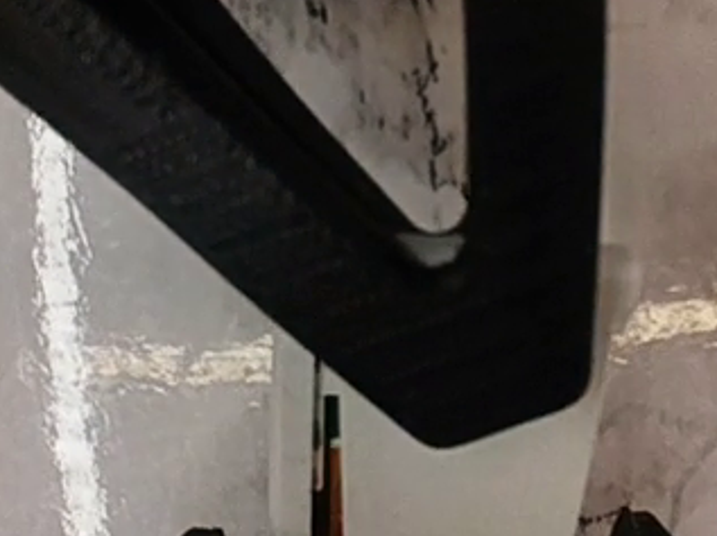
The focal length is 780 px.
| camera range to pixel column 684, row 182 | 5 in |
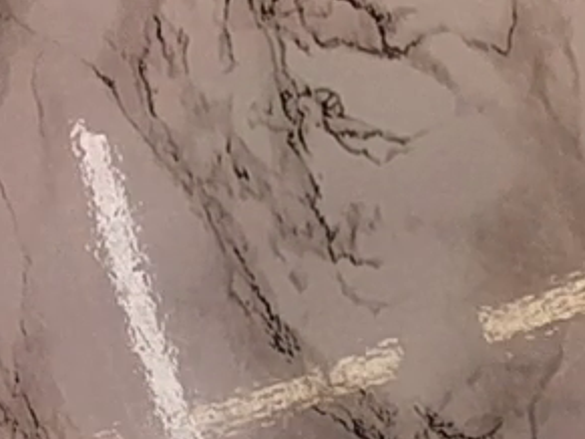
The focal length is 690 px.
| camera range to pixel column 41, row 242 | 8 in |
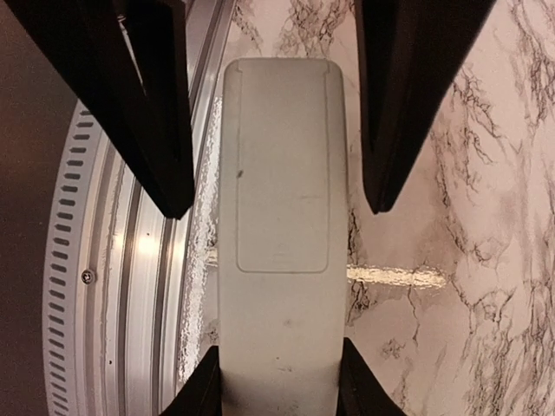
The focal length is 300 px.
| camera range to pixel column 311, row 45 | 8 in |
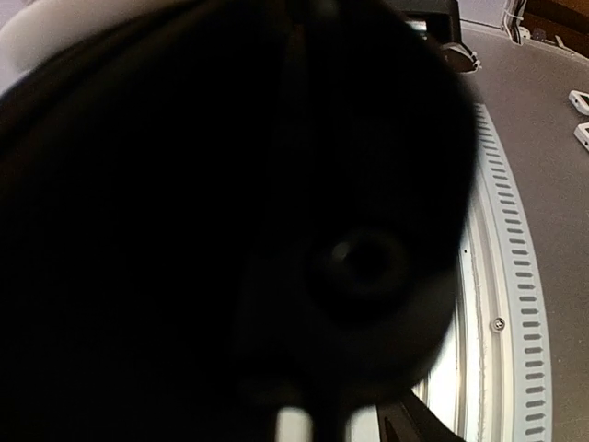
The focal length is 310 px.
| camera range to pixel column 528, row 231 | 9 in |
